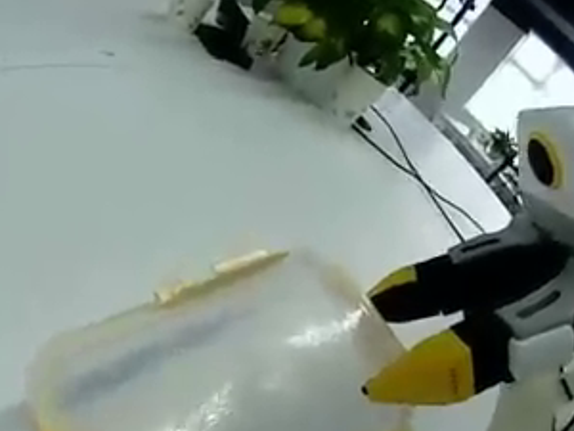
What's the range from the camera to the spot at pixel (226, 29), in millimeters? Maybe 755 mm.
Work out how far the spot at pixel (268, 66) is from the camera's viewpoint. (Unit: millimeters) I'd estimate 728 mm.
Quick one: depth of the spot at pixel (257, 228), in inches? It's roughly 13.3 in from the lens.
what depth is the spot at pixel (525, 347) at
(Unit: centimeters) I'd estimate 14.0 cm.
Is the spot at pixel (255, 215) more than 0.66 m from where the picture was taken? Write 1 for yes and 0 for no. 0
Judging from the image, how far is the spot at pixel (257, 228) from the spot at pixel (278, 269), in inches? It comes to 6.3 in.
